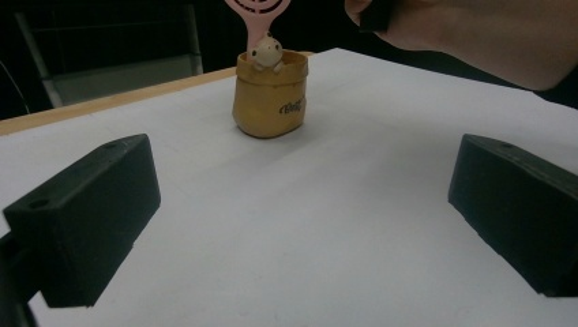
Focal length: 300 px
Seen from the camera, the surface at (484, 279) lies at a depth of 185 mm.
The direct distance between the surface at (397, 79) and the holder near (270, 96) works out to 314 mm.
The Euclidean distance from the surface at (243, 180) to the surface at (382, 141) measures 166 mm.
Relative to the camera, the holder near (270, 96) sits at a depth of 298 mm.
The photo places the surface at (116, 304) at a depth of 162 mm.
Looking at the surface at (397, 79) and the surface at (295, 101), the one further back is the surface at (397, 79).
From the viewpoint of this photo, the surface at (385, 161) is 297 mm away.
